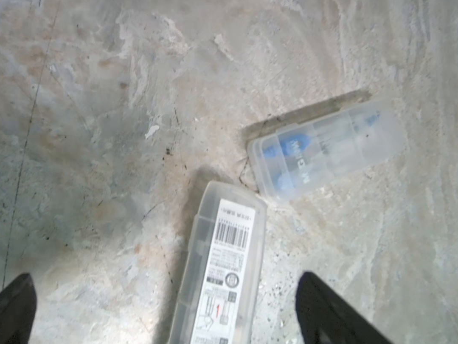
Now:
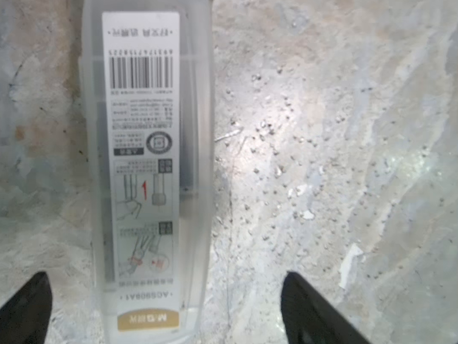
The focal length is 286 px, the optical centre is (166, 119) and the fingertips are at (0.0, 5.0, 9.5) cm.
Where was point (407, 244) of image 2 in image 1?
out of view
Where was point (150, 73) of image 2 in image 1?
[236, 237]
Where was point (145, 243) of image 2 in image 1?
out of view
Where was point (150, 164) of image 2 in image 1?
[224, 293]
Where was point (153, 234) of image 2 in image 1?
out of view
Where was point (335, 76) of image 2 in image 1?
[316, 267]
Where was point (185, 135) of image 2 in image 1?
[246, 280]
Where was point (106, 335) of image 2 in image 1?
out of view
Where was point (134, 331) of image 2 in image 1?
out of view
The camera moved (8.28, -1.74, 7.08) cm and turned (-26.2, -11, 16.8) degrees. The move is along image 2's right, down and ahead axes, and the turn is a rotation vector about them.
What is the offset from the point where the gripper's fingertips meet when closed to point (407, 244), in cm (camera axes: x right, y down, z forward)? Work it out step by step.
Same point in image 1: out of view, so can't triangulate
Depth ≈ 13.6 cm
Right of the camera ≈ 11.5 cm
Down from the camera ≈ 5.5 cm
From the fingertips = (right, down, depth) - fingertips = (11.5, 5.5, 13.6) - (0.0, 5.0, 9.5) = (11.5, 0.5, 4.1) cm
Would the fingertips close on that exact spot? no
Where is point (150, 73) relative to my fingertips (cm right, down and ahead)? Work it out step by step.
Same point in image 1: (236, 237)
Lens distortion: small
With the camera's turn undone = (236, 237) rotated by (26.2, 11, -16.8) degrees = (305, 72)
Parallax in x = 305 - 150 = 155 px
Pixels from centre = 305 - 166 = 139 px
Depth = (focal length × move right - pixels from centre × move ahead) / parallax = (286 × 8.28 - 139 × 7.08) / 155 = (2368.08 - 984.12) / 155 = 1383.96 / 155 = 8.9 cm
Right of the camera = (x - centre x) × depth / focal length = (150 - 166) × 8.9 / 286 = -0.5 cm
Down from the camera = (y - centre y) × depth / focal length = (73 - 119) × 8.9 / 286 = -1.4 cm
From the fingertips = (right, down, depth) - fingertips = (-0.5, -1.4, 8.9) - (0.0, 5.0, 9.5) = (-0.5, -6.4, -0.6) cm
Would the fingertips close on that exact spot? no
